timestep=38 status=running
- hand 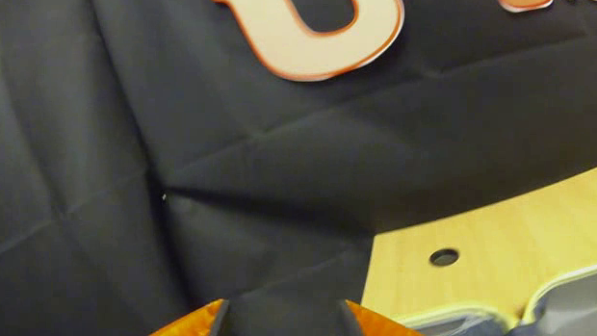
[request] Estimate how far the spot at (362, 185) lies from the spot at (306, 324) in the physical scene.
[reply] 17.2 in
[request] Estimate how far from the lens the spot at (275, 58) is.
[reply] 21.2 in
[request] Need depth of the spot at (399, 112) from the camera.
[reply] 20.8 in
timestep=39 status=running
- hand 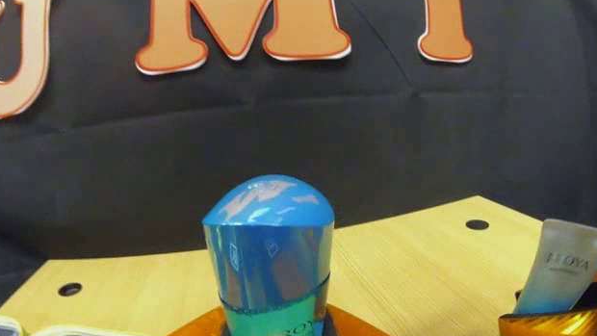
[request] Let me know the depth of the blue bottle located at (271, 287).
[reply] 3.6 in
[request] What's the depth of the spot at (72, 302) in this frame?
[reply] 16.3 in
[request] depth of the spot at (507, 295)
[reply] 14.2 in
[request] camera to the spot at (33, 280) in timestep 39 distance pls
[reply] 18.0 in
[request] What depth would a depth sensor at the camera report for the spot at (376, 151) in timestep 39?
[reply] 24.2 in
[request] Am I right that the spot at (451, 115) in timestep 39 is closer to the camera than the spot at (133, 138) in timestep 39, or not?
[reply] Nope
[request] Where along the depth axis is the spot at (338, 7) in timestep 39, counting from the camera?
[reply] 19.5 in
